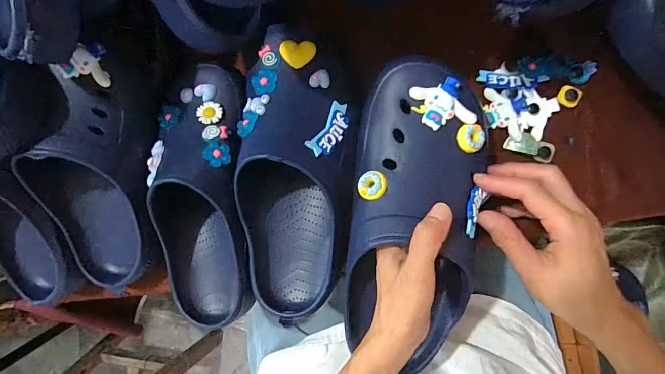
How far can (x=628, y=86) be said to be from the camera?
362 mm

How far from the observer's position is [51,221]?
1.245 ft

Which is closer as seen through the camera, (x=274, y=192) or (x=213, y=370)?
(x=274, y=192)

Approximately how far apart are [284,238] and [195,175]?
106 millimetres

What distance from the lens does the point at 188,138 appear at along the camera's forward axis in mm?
366

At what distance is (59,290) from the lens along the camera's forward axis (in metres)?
0.400

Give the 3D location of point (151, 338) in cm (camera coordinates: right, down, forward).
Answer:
(-52.2, 43.6, 111.2)

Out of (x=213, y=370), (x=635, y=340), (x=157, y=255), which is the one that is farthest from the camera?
(x=213, y=370)

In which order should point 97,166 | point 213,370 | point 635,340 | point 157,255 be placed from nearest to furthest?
point 635,340 → point 97,166 → point 157,255 → point 213,370

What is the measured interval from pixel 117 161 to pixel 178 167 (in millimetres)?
64

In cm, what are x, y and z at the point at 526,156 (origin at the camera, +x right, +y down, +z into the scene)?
(18.5, -2.9, 36.9)

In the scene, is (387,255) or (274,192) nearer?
(387,255)

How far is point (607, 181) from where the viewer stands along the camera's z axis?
1.188 feet

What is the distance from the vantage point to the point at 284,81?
0.356 meters

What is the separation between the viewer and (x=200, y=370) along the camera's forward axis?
1.122m

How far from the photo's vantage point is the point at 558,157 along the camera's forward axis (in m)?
0.367

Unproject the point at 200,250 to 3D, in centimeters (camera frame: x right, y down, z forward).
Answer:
(-13.8, 6.6, 40.3)

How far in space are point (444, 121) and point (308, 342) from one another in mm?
316

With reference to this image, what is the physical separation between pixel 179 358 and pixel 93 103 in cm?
79.3

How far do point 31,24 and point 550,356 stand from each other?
588mm

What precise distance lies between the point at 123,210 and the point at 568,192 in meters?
0.395

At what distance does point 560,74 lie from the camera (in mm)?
370

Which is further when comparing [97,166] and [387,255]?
[97,166]
